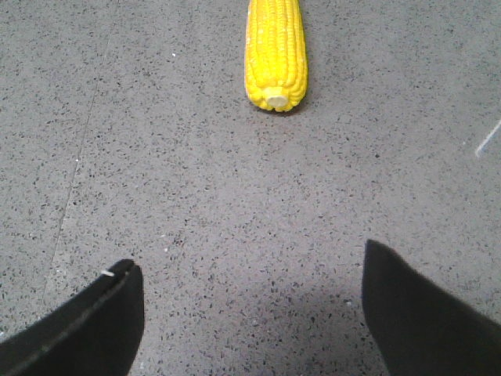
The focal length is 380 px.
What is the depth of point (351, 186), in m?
0.296
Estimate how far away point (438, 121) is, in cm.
32.9
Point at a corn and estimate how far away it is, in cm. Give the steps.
Location: (275, 48)
Endpoints: (245, 56), (305, 56)
Apparent span = 305 − 245 = 60 px
Actual span ≈ 4.9 cm
Depth = focal length × actual span / apparent span = 380 × 4.9 / 60 = 31.0 cm
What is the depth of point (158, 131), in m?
0.320
